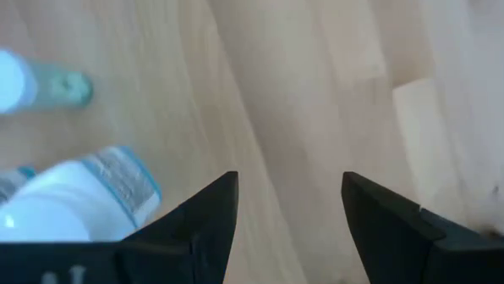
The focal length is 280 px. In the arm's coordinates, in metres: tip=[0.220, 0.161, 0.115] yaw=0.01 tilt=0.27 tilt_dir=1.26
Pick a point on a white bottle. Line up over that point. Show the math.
White bottle: pixel (77, 204)
Spot straight below the gripper: (270, 141)
Error right in the picture ≈ -0.084 m
Error up in the picture ≈ -0.007 m
Picture right, in the arm's axes = (cos(yaw), sin(yaw)) = (cos(0.01), sin(0.01)) = (1.000, 0.010)
Picture up, in the arm's axes = (-sin(yaw), cos(yaw)) = (-0.010, 1.000)
Move = error right × picture right + error up × picture up = -0.084 × (1.000, 0.010) + (-0.007) × (-0.010, 1.000) = (-0.084, -0.008) m
New position = tip + move = (0.220, 0.161) + (-0.084, -0.008) = (0.136, 0.153) m
Length of the move = √((-0.084)² + (-0.008)²) = 0.084 m
Lined up before the move (within 0.02 m)? 0.084 ≥ 0.02, so no
